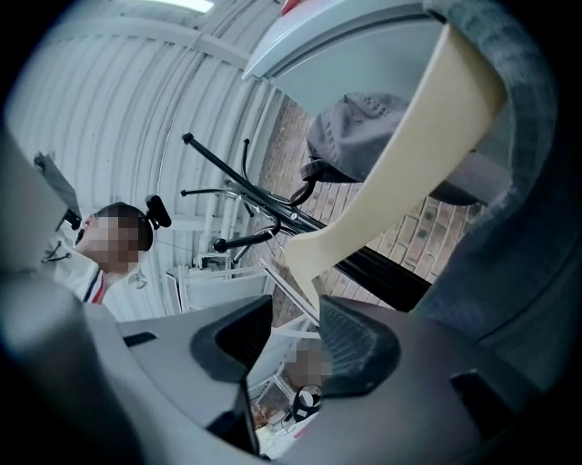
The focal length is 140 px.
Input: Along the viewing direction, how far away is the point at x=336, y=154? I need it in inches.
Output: 5 in
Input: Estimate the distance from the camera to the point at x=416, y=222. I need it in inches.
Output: 18 in
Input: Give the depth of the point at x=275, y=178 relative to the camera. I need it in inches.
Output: 46 in
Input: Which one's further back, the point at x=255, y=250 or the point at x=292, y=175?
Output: The point at x=255, y=250
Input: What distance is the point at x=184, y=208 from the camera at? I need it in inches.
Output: 51 in
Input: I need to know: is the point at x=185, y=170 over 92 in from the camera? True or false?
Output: False
